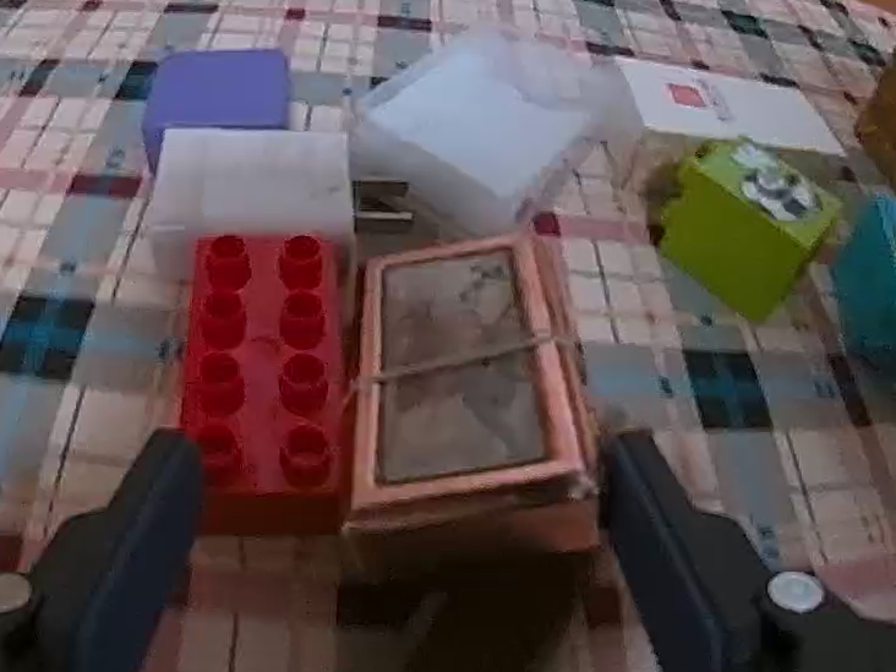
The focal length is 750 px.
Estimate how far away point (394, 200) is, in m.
0.206
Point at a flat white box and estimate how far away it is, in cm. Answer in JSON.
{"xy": [727, 115], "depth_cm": 22.0}
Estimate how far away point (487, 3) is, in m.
0.305
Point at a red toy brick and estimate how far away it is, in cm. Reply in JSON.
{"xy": [262, 366], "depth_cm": 14.0}
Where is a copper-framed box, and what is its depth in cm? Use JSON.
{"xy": [464, 384], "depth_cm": 12.9}
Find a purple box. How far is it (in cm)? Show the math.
Position in the image: (219, 97)
Endpoints: (143, 114), (290, 102)
Size in pixels = sqrt((290 - 143)^2 + (114 - 102)^2) = 147 px
Real size: about 4.1 cm
Distance = focal length * real size / size in pixels = 750 * 4.1 / 147 = 20.9 cm
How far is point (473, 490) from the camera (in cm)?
11.3
